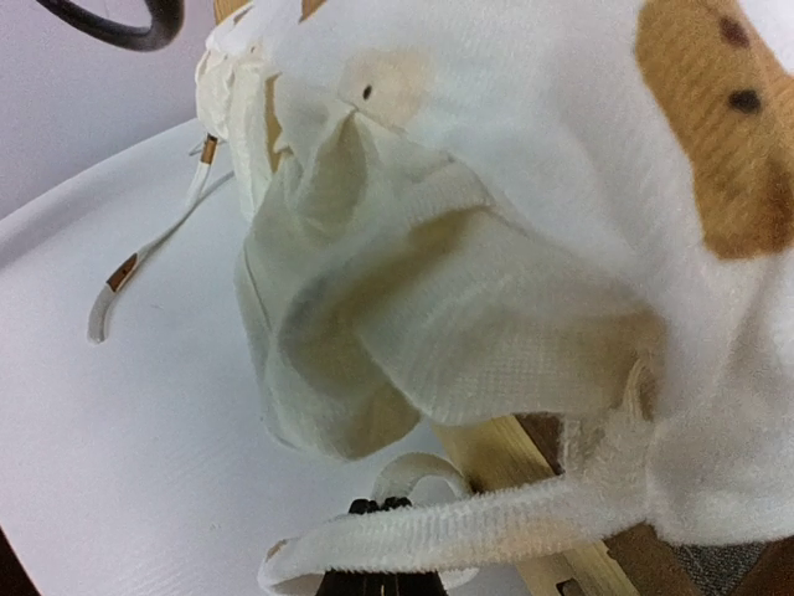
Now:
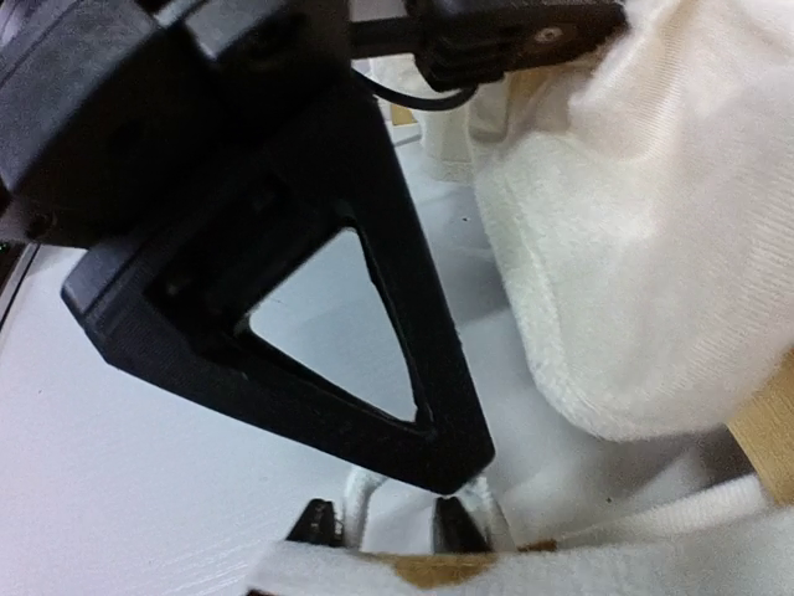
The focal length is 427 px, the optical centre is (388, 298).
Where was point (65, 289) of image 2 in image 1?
moved
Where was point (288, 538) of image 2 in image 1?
on the gripper
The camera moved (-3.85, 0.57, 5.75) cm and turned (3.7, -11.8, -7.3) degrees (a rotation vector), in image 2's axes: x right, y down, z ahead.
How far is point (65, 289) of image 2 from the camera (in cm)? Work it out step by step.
Same point in image 1: it moved, so can't triangulate
Depth by eye: about 6.0 cm
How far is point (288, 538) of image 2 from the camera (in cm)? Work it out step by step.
Same point in image 1: it moves with the camera, so can't triangulate
Depth by eye: about 7.4 cm
